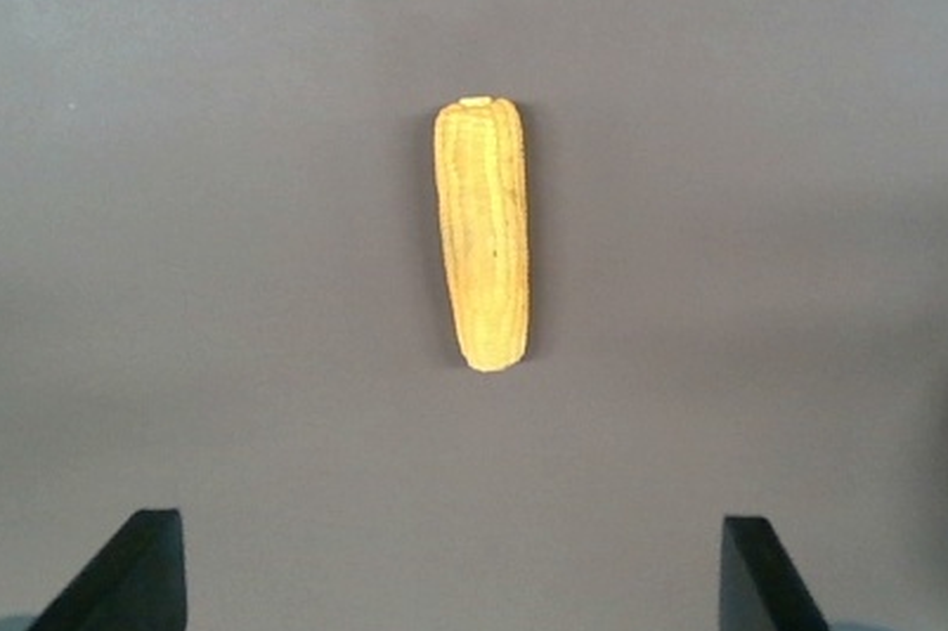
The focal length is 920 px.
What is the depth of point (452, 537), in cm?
58.0
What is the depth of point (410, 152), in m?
0.541
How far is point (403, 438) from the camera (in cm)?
56.9
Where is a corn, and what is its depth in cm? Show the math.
Pixel: (481, 152)
Opposite edges: (476, 97), (490, 371)
Size in the image = sqrt((490 - 476)^2 + (371 - 97)^2) = 274 px
Real size: about 15.6 cm
Distance = focal length * real size / size in the image = 920 * 15.6 / 274 = 52.4 cm
